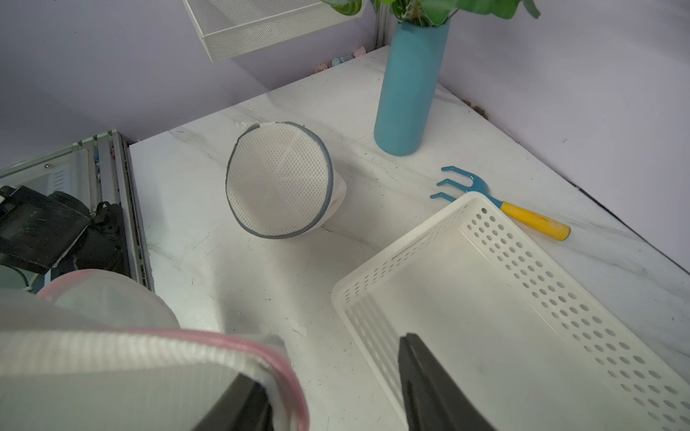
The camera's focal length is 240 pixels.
Q: Turn this picture through a half turn: is the yellow-handled rake at (552, 228) then on the right or left of it?
A) right B) left
A: B
Q: Of the two sideways gaps around the yellow-handled rake at (552, 228), is the gap to the left border the smaller one?
A) yes B) no
A: B
